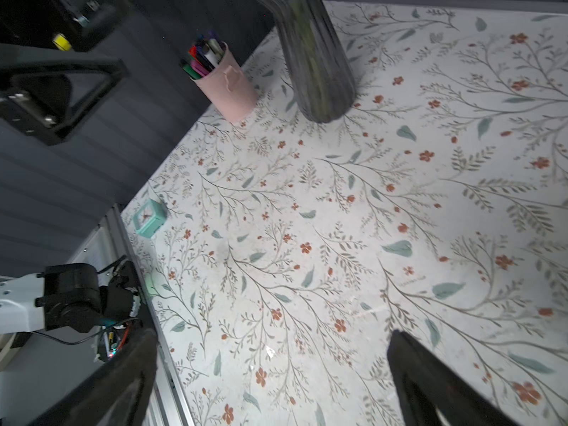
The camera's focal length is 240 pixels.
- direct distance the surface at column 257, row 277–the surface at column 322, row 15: 34.8cm
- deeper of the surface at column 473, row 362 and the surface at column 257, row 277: the surface at column 257, row 277
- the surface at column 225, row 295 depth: 38.2cm
